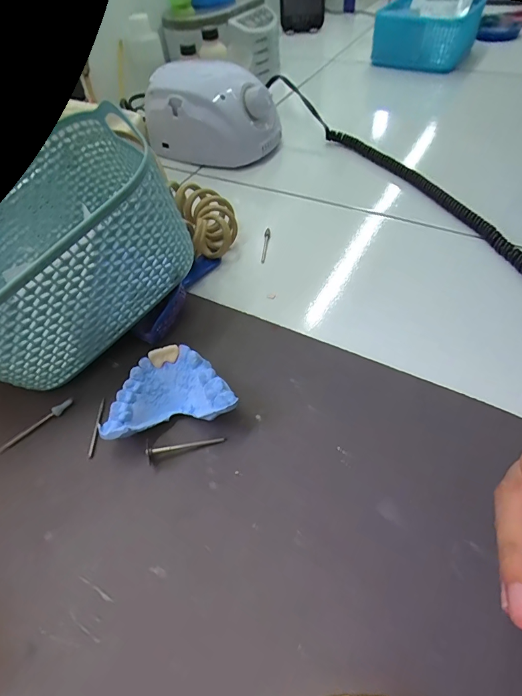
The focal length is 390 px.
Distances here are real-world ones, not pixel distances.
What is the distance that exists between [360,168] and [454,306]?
19.4 cm

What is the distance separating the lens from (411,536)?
0.190 m

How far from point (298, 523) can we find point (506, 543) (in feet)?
0.308

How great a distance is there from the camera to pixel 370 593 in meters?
0.177

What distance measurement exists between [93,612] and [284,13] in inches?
35.78

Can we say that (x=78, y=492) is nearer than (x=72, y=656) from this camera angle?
No

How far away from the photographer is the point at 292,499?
0.671 ft

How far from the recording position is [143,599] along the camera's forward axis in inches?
7.12

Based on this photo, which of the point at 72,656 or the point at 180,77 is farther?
the point at 180,77

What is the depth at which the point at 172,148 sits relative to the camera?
444mm

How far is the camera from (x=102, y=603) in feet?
0.595

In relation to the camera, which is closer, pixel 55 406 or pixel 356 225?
pixel 55 406

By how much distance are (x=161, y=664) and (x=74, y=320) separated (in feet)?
0.573

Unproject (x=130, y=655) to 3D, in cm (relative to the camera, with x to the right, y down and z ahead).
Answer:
(-5.7, 13.4, 16.8)

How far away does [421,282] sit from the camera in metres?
0.372

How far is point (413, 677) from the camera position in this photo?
158 millimetres

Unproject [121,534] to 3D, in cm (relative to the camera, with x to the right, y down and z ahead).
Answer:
(-7.2, 9.6, 20.0)

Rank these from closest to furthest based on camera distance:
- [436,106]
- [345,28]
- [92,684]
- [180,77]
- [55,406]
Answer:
1. [92,684]
2. [55,406]
3. [180,77]
4. [436,106]
5. [345,28]

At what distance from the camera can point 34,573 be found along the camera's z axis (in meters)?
0.190

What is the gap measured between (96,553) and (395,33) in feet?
2.258

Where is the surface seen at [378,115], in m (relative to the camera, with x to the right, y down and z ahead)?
(0.224, -0.443, 0.737)

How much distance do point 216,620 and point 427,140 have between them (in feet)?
2.647

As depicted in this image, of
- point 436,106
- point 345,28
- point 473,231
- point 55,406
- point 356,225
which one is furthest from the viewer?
point 345,28
